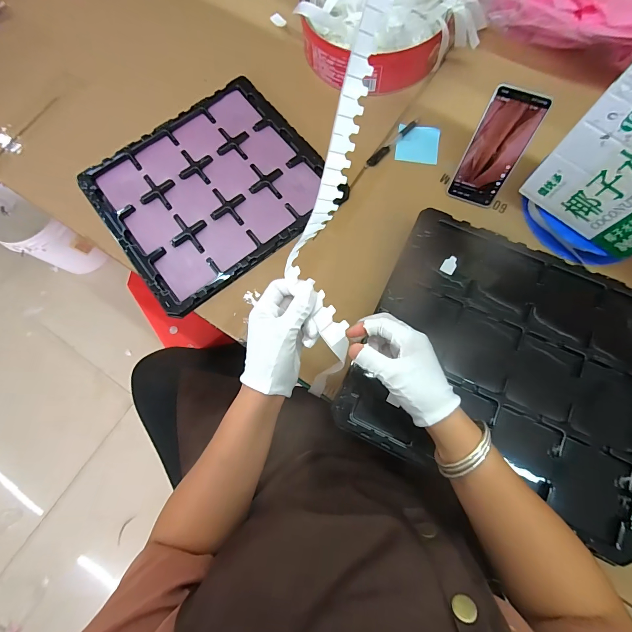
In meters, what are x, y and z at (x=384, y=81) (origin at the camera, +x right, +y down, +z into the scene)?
(0.127, -0.434, 0.610)

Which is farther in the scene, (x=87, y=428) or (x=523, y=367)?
(x=87, y=428)

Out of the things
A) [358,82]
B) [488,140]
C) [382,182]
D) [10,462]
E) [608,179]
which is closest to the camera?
[358,82]

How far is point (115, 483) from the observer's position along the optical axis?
1.22m

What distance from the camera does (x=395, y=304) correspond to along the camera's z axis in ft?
1.50

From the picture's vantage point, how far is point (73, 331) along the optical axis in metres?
1.34

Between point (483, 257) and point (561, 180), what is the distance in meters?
0.15

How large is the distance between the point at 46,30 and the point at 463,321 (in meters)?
1.01

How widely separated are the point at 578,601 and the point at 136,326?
1487mm

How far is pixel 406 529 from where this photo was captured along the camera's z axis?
0.31m

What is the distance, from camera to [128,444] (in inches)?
49.59

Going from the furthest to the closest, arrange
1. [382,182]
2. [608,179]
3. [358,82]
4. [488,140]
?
1. [382,182]
2. [488,140]
3. [608,179]
4. [358,82]

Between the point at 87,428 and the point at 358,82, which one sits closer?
the point at 358,82

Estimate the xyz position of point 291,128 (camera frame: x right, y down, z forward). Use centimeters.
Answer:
(-4.6, -35.1, 61.7)

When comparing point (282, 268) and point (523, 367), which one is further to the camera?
point (282, 268)

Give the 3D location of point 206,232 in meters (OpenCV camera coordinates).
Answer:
(-0.191, -0.146, 0.573)

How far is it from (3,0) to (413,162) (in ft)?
3.07

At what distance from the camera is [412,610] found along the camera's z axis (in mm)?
238

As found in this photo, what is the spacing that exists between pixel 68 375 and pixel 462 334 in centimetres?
153.8

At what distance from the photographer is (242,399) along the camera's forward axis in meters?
0.35

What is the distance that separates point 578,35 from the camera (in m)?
0.58

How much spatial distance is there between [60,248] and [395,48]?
1.23 metres

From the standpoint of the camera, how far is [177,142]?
620 millimetres
